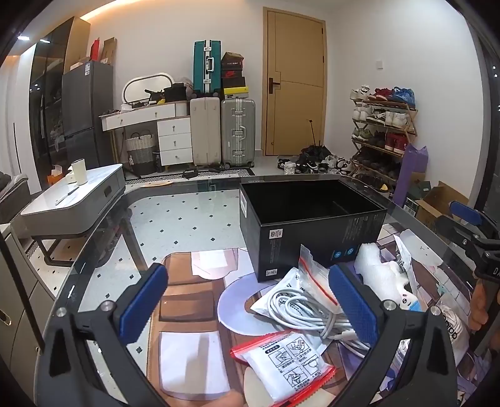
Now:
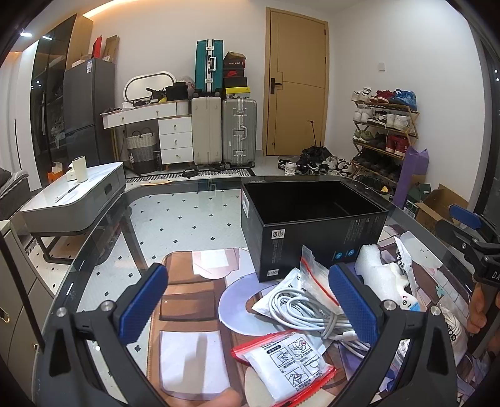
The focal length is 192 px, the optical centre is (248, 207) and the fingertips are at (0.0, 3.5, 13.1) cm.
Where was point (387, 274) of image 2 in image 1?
[386, 272]
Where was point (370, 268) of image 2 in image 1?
[370, 267]
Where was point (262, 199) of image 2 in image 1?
[259, 199]
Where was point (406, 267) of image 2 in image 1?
[406, 265]
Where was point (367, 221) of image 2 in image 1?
[365, 219]
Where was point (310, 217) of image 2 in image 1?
[308, 216]
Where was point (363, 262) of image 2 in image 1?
[362, 261]
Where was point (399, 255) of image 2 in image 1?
[398, 253]
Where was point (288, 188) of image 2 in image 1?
[287, 188]
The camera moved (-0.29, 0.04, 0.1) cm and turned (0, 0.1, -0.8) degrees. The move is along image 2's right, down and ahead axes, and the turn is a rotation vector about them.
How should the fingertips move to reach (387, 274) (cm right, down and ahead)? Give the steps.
Same point in image 1: (386, 272)
Lens distortion: too large to triangulate
Depth ~ 15.1 cm
Right of the camera ~ 14.3 cm
Down from the camera ~ 6.8 cm
Offset = (right, down, depth) - fingertips = (14.3, 6.8, 15.1) - (0.0, 3.5, 13.1) = (14.3, 3.3, 2.0) cm
Would closing now pinch that exact spot? no
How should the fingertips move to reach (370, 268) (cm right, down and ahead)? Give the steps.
Same point in image 1: (370, 267)
Lens distortion: too large to triangulate
Depth ~ 17.0 cm
Right of the camera ~ 13.2 cm
Down from the camera ~ 6.6 cm
Offset = (right, down, depth) - fingertips = (13.2, 6.6, 17.0) - (0.0, 3.5, 13.1) = (13.2, 3.1, 3.9) cm
Would closing now pinch that exact spot? no
